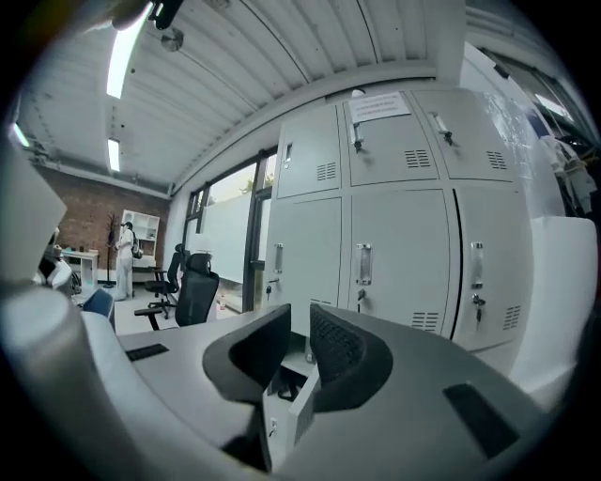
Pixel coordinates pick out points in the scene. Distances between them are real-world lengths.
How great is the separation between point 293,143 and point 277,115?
128.8cm

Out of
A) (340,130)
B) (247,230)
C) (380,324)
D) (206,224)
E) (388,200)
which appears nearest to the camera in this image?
(380,324)

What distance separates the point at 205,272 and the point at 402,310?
127.0 centimetres

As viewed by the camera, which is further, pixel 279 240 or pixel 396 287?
pixel 279 240

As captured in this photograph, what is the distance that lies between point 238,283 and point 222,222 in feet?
3.565

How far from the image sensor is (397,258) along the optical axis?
0.321 metres

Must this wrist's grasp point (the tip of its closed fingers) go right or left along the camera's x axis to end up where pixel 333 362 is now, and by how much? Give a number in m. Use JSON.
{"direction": "right", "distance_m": 0.030}

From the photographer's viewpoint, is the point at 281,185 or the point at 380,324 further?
the point at 281,185

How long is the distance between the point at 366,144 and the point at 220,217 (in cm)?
246.7

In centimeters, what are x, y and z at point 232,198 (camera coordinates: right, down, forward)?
(-110.5, -65.3, 214.3)

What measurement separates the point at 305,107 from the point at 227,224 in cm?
190.4

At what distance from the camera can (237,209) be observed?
2015 millimetres

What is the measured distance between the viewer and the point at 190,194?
10.486ft

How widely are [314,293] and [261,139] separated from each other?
2025 mm

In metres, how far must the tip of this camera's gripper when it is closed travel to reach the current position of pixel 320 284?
0.331

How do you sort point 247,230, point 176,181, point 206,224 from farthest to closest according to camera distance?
point 176,181 → point 206,224 → point 247,230

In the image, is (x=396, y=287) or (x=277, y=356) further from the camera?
(x=396, y=287)

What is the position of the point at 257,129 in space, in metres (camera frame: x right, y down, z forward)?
(-0.547, -1.416, 1.525)

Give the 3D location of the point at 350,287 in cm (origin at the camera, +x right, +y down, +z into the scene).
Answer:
(14.1, 13.8, 37.2)

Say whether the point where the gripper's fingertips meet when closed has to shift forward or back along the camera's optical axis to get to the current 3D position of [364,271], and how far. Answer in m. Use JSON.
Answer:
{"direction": "forward", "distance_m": 0.253}

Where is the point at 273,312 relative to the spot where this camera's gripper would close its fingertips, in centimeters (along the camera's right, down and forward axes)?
(-1.1, -0.2, -1.5)

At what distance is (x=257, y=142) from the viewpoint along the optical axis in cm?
170.1

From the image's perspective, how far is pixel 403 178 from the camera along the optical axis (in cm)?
33.3

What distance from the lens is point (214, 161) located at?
2.084 metres

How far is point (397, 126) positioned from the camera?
345 millimetres

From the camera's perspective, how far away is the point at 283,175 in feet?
1.843

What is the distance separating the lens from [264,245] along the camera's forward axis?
5.388ft
